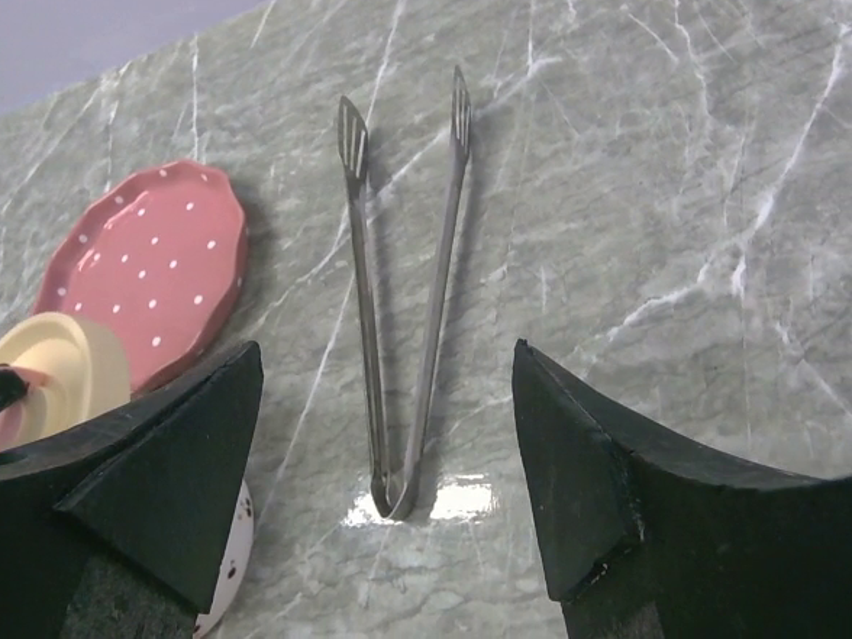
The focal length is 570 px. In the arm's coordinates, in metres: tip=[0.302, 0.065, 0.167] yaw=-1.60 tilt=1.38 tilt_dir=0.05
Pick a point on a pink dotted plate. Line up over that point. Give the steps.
Pink dotted plate: at (149, 265)
Where the gripper would land: (523, 467)
Offset right in the picture ≈ -0.266 m
Offset up in the picture ≈ 0.163 m
Picture right, in the arm's axes = (cos(yaw), sin(yaw)) = (cos(-1.60), sin(-1.60)) = (-0.029, -1.000)
Picture up, in the arm's axes = (-sin(yaw), cos(yaw)) = (1.000, -0.029)
Move = offset right × picture right + offset up × picture up = -0.266 × (-0.029, -1.000) + 0.163 × (1.000, -0.029) = (0.171, 0.261) m
New position = tip + move = (0.302, 0.065) + (0.171, 0.261) = (0.473, 0.326) m
Distance to move = √(0.171² + 0.261²) = 0.312 m
Already lined up (within 0.02 m)? 0.312 ≥ 0.02, so no
